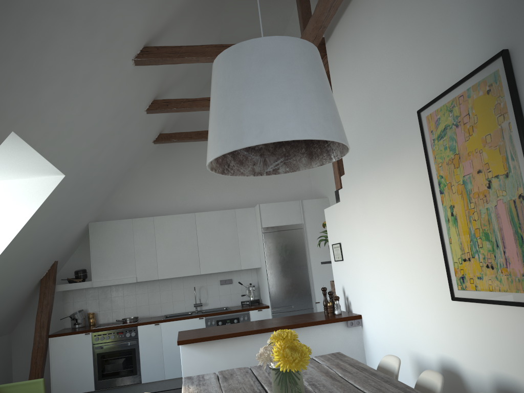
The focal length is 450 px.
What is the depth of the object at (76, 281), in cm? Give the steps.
Edge pixels: (67, 281), (85, 281)
Physical size ≈ 25.0 cm
Apparent size = 85 - 67 = 18 px
Depth = focal length · physical size / apparent size = 450 · 25.0 / 18 = 625.0 cm
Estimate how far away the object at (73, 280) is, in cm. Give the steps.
Edge pixels: (60, 280), (85, 280)
Physical size ≈ 35.3 cm
Apparent size = 85 - 60 = 25 px
Depth = focal length · physical size / apparent size = 450 · 35.3 / 25 = 635.4 cm
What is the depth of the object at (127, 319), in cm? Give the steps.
Edge pixels: (115, 321), (138, 318)
Physical size ≈ 32.6 cm
Apparent size = √((138 - 115)² + (321 - 318)²) = 23 px
Depth = focal length · physical size / apparent size = 450 · 32.6 / 23 = 637.8 cm
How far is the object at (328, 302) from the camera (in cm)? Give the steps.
Edge pixels: (326, 287), (330, 315)
Physical size ≈ 28.0 cm
Apparent size = √((330 - 326)² + (315 - 287)²) = 28 px
Depth = focal length · physical size / apparent size = 450 · 28.0 / 28 = 450.0 cm
